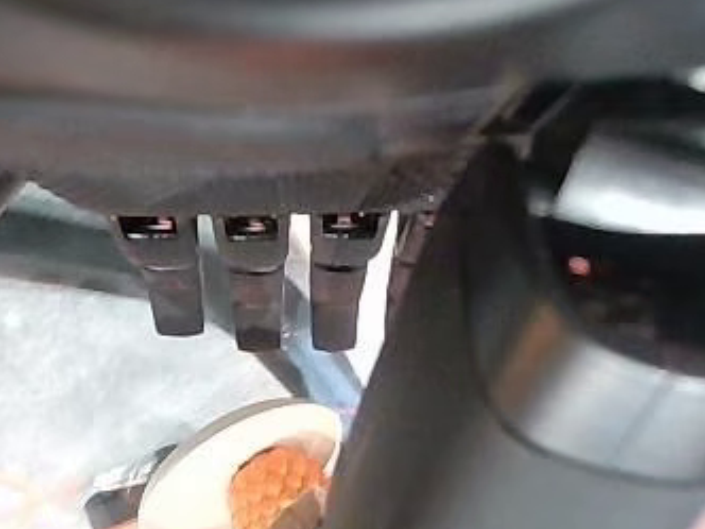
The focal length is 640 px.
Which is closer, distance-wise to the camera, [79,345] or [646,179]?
[646,179]

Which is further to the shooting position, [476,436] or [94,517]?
[94,517]

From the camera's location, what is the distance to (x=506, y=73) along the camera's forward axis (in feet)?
0.184

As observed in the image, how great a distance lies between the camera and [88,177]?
0.238 ft

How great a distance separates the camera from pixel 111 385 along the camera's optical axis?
394 mm

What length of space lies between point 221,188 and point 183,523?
0.477 metres

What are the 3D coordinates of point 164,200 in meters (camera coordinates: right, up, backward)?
(-0.026, 0.009, -0.090)

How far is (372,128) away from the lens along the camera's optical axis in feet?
0.203

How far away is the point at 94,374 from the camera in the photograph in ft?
1.241

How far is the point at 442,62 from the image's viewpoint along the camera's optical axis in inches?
2.16

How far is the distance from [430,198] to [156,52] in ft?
0.135

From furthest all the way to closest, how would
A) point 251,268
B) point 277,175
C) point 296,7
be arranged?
point 251,268 > point 277,175 > point 296,7

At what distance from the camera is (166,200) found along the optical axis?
90mm

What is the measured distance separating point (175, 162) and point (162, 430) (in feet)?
1.389

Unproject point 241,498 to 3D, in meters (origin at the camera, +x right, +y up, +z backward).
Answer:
(-0.087, -0.186, -0.487)

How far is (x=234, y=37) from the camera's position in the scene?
5.1cm

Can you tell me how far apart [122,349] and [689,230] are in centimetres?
36.6

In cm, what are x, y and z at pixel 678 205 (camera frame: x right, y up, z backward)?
(2.6, 0.4, -5.7)

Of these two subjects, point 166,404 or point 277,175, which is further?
point 166,404

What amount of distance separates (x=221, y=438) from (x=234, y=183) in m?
0.403

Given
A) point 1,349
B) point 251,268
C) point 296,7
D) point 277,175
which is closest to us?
point 296,7

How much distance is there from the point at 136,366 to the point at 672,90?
38.2cm

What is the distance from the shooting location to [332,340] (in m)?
0.175
